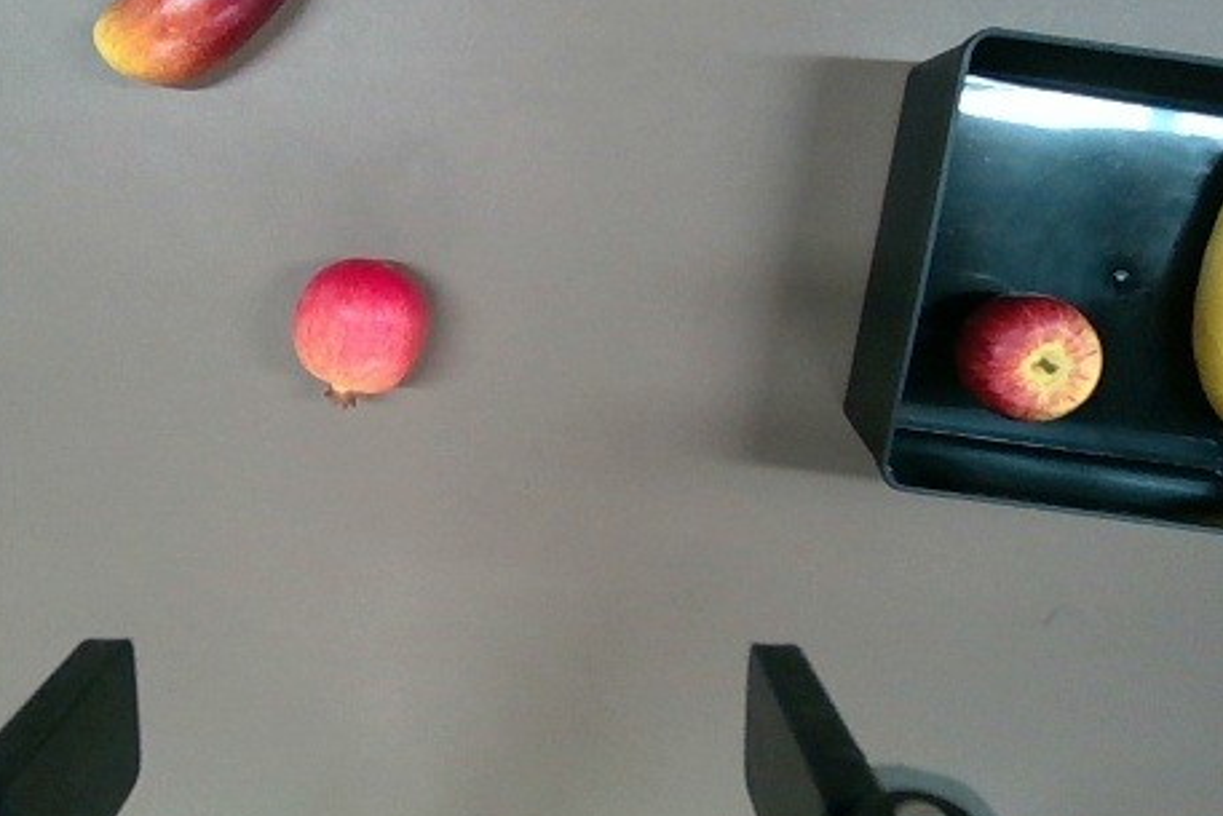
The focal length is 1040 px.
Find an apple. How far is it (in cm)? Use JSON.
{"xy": [1028, 354], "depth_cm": 57.1}
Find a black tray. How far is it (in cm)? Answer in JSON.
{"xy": [1061, 167], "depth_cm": 62.0}
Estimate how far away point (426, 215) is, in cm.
63.4
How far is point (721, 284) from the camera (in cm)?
63.7
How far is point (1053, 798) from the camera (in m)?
0.689
